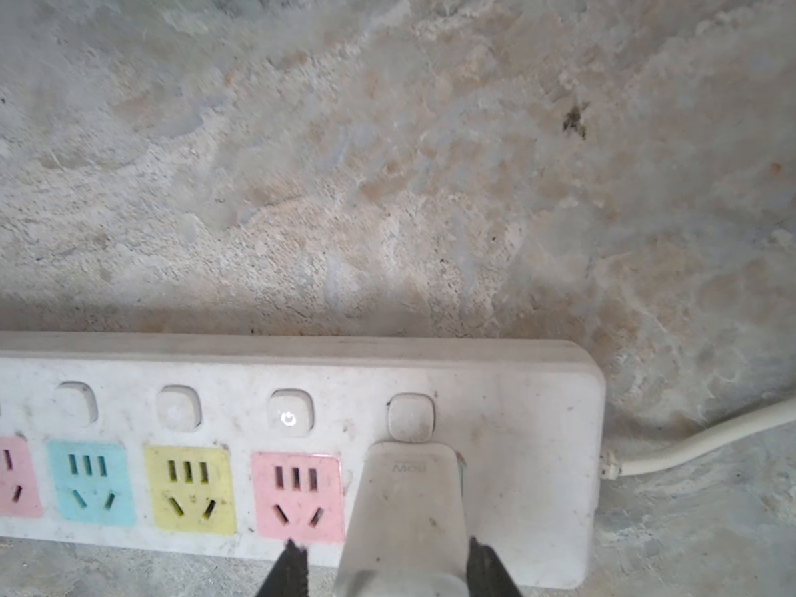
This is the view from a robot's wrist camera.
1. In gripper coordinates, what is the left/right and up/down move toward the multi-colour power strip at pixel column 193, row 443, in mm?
75 mm to the left, then 29 mm down
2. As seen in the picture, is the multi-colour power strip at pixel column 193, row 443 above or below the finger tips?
above
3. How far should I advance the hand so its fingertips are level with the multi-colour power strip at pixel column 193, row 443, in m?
0.067 m
